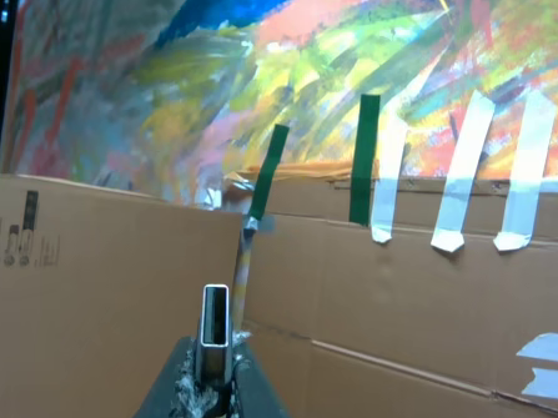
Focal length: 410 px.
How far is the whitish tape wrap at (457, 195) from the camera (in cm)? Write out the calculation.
Physical size: about 30.3 cm
Edges: (445, 249), (482, 97)
Size in pixels = sqrt((482 - 445)^2 + (249 - 97)^2) = 156 px
Depth = focal length * physical size / size in pixels = 410 * 30.3 / 156 = 79.6 cm
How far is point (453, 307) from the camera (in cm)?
77.4
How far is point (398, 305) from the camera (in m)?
0.833
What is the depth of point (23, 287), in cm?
63.5
